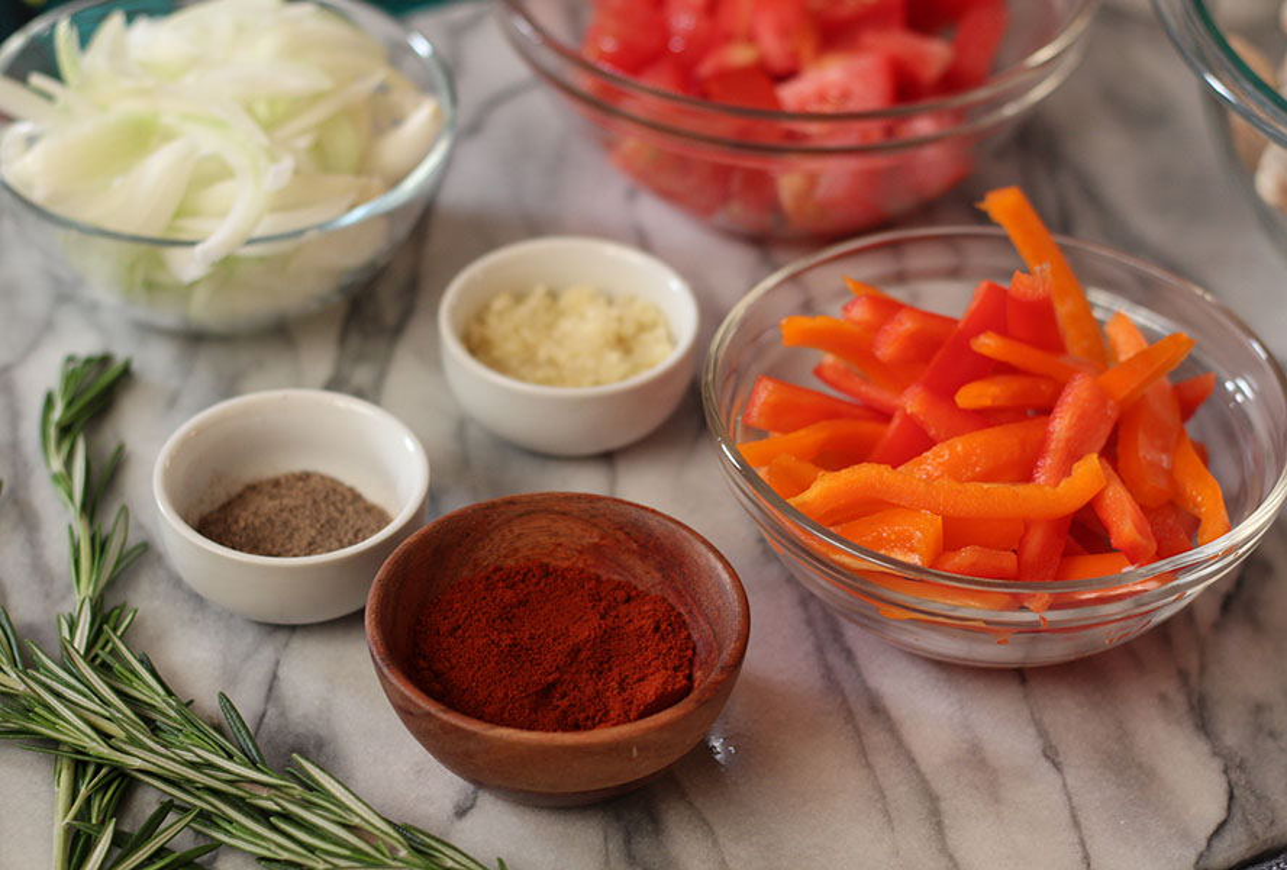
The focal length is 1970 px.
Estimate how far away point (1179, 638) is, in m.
0.52
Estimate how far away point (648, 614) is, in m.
0.48
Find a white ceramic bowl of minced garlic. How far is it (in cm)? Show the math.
Location: (568, 344)
Endpoints: (441, 338), (693, 347)
Span in the image = √((693 − 441)² + (347 − 338)²) = 252 px
Physical span ≈ 7.3 cm
Depth = focal length × physical span ÷ span in the image = 1970 × 7.3 ÷ 252 = 57.1 cm
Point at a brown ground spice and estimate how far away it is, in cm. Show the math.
Location: (293, 516)
Endpoints: (197, 522), (387, 512)
Span in the image = √((387 − 197)² + (522 − 512)²) = 190 px
Physical span ≈ 5.0 cm
Depth = focal length × physical span ÷ span in the image = 1970 × 5.0 ÷ 190 = 51.8 cm
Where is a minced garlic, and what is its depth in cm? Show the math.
Location: (568, 337)
Endpoints: (465, 334), (673, 340)
Span in the image = √((673 − 465)² + (340 − 334)²) = 208 px
Physical span ≈ 6.0 cm
Depth = focal length × physical span ÷ span in the image = 1970 × 6.0 ÷ 208 = 56.8 cm
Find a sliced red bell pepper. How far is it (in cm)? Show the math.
Location: (947, 495)
Endpoints: (790, 500), (1103, 483)
Span in the image = √((1103 − 790)² + (500 − 483)²) = 313 px
Physical span ≈ 7.6 cm
Depth = focal length × physical span ÷ span in the image = 1970 × 7.6 ÷ 313 = 47.8 cm
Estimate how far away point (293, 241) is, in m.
0.55
